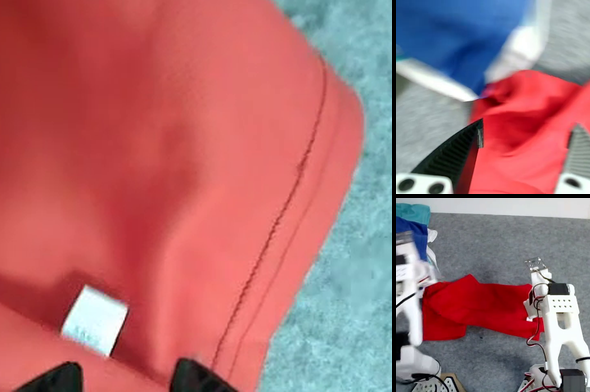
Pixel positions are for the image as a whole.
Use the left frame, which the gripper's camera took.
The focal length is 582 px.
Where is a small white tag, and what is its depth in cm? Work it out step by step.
Position in the image: (91, 319)
Opposite edges: (71, 308), (118, 331)
Span in pixels = sqrt((118 - 71)**2 + (331 - 308)**2) = 52 px
Real span ~ 1.6 cm
Depth = focal length * real span / span in pixels = 582 * 1.6 / 52 = 17.9 cm
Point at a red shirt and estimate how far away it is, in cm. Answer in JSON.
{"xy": [31, 163], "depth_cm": 17.0}
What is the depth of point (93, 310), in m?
0.180
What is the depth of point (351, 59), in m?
0.173
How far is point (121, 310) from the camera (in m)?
0.180
